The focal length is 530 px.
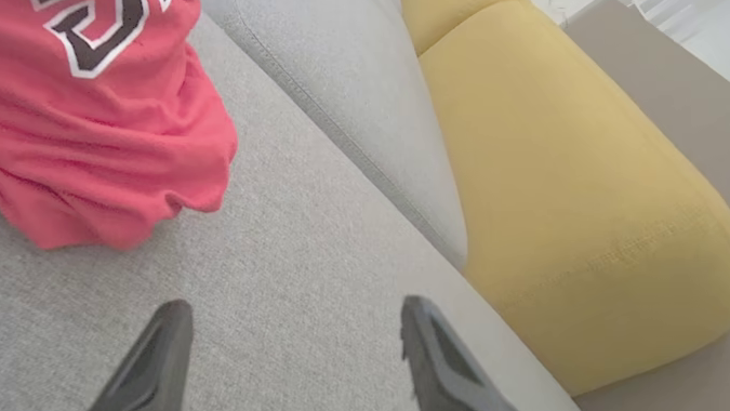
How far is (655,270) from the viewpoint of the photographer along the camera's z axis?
80.5 cm

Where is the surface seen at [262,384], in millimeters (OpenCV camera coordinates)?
(-48, 84, 239)

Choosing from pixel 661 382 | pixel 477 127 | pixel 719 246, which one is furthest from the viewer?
pixel 477 127

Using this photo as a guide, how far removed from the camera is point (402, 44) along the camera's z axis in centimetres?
127.0

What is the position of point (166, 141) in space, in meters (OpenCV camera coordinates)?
(-0.073, -0.024, 0.190)

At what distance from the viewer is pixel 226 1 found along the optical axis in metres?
0.64

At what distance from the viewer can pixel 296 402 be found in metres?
0.25

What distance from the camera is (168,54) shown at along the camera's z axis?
19.8 cm

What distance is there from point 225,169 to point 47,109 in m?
0.08

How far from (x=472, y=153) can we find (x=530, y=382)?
2.104 feet

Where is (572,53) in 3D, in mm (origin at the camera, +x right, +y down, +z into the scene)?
(460, -336, 1296)

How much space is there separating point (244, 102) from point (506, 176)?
2.420 ft

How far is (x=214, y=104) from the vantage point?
0.24 metres

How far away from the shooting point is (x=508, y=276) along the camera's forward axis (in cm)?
87.1

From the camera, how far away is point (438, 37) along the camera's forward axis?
178.7cm

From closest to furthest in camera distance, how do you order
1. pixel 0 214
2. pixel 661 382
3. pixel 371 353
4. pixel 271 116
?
pixel 0 214, pixel 371 353, pixel 271 116, pixel 661 382

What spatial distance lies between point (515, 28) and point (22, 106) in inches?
57.65

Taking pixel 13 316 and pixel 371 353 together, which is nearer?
pixel 13 316

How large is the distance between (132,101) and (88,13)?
1.23 inches

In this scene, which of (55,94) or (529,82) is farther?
(529,82)

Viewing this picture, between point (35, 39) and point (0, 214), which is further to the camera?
point (0, 214)

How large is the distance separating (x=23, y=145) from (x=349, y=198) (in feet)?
0.98

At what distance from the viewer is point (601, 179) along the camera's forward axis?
896 millimetres
